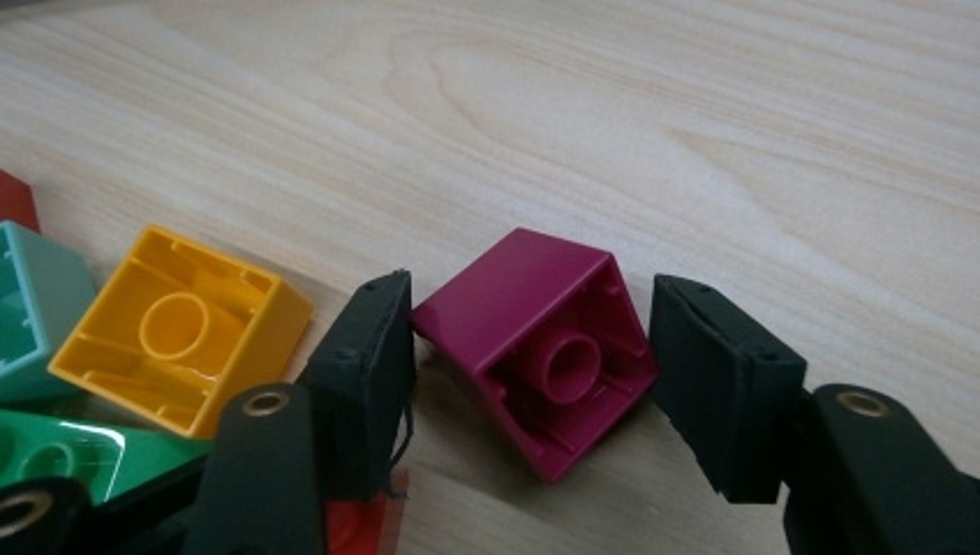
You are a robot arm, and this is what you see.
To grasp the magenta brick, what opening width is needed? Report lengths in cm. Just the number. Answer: 3.0
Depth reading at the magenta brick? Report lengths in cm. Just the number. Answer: 8.4
